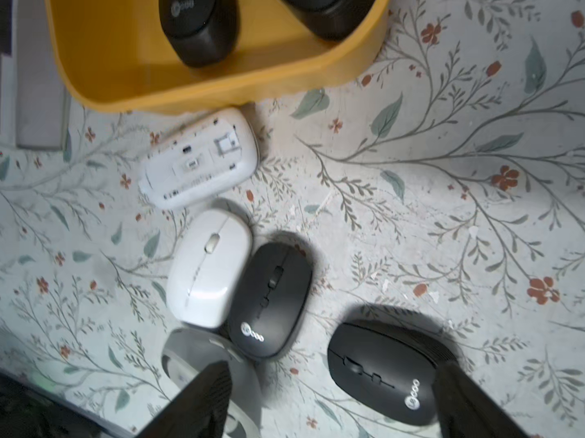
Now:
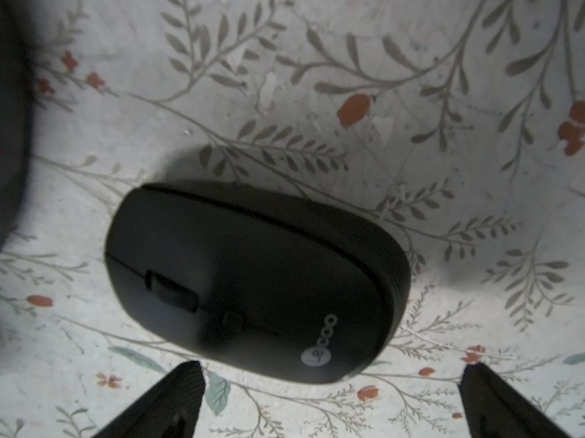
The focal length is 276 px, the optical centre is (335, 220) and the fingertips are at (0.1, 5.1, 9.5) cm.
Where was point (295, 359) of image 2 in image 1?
[402, 402]
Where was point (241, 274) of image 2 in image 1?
[379, 359]
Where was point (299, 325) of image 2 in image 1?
[403, 383]
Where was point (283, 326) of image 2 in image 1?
[396, 384]
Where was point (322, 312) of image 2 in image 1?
[412, 378]
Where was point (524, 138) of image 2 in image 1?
[509, 297]
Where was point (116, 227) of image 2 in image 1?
[333, 339]
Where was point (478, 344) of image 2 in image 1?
[536, 433]
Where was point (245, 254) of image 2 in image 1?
[380, 351]
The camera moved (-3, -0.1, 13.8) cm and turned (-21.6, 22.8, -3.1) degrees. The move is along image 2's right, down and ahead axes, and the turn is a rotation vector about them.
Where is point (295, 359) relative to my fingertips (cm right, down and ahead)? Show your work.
Match in image 1: (402, 402)
Lens distortion: small, but non-square pixels can throw off triangulation
Depth ≈ 8.6 cm
Right of the camera ≈ -1.2 cm
Down from the camera ≈ 4.1 cm
From the fingertips = (right, down, depth) - fingertips = (-1.2, 4.1, 8.6) - (0.1, 5.1, 9.5) = (-1.3, -1.0, -0.9) cm
Between the fingers? maybe
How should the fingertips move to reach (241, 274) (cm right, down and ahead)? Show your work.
Match in image 1: (379, 359)
Lens distortion: small, but non-square pixels can throw off triangulation
Depth ≈ 7.7 cm
Right of the camera = (x - centre x) × depth / focal length = (241 - 335) × 7.7 / 276 = -2.6 cm
Down from the camera = (y - centre y) × depth / focal length = (274 - 220) × 7.7 / 276 = 1.5 cm
From the fingertips = (right, down, depth) - fingertips = (-2.6, 1.5, 7.7) - (0.1, 5.1, 9.5) = (-2.7, -3.6, -1.8) cm
Between the fingers? no
